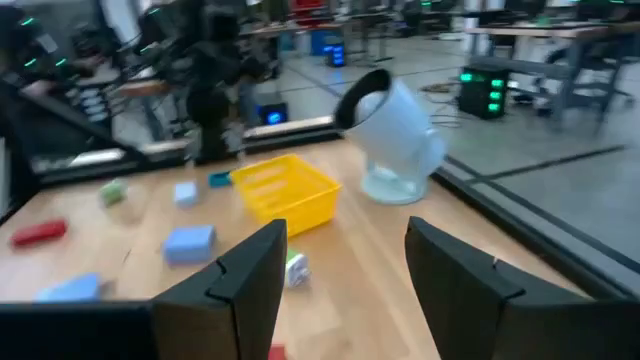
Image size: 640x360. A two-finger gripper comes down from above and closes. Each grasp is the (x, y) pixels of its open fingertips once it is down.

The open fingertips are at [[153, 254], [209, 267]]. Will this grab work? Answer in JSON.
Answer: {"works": false, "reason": "slips"}

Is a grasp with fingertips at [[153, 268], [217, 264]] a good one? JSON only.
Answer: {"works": false, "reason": "slips"}

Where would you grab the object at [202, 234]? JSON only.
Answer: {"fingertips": [[156, 260], [224, 249]]}

